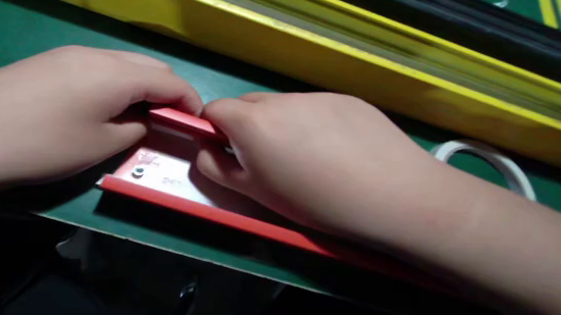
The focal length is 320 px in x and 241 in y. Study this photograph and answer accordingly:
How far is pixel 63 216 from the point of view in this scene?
6.41 inches

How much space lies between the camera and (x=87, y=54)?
121 millimetres

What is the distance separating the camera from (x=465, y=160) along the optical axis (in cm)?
34.9

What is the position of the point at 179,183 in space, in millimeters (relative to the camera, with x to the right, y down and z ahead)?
(-63, 22, 194)

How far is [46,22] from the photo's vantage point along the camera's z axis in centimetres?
17.6

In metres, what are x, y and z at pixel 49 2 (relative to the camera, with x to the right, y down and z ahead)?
(-0.166, -0.147, 0.180)

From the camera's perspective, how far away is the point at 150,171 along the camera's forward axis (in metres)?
0.187

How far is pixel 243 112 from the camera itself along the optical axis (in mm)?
152

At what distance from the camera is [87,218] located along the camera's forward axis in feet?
0.551

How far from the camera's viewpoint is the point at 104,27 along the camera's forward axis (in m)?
0.194

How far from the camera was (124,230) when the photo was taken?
0.576 feet
